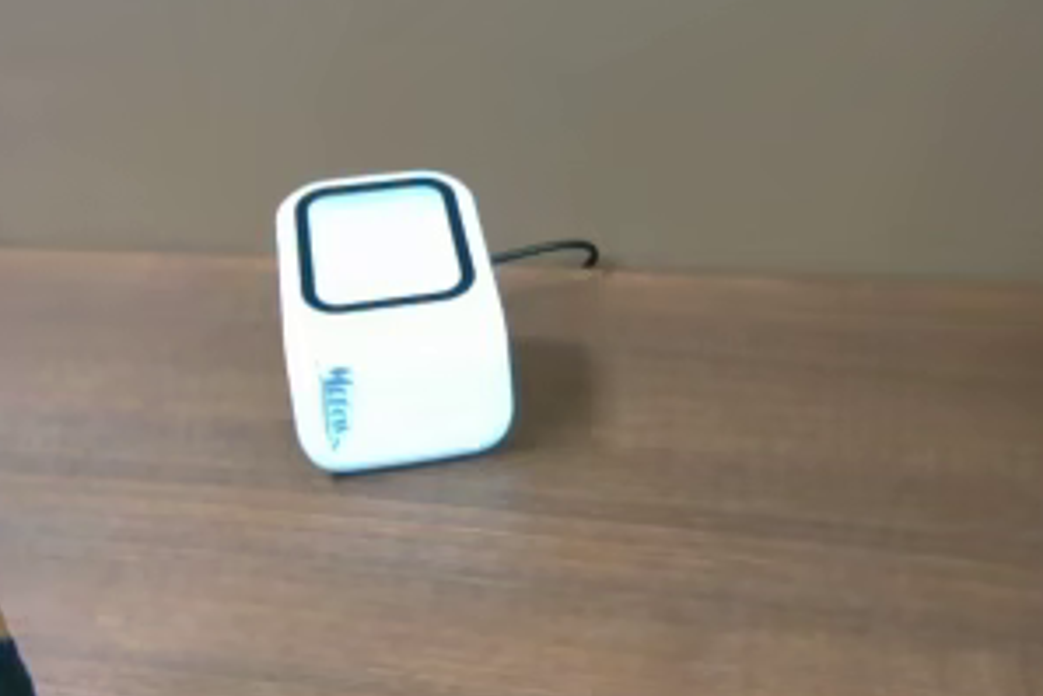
Query: I need the width of the white scanner. Report lengths in inches.
Result: 3.4
Query: From where this photo was taken, how far away is the white scanner (inches)?
Result: 18.4
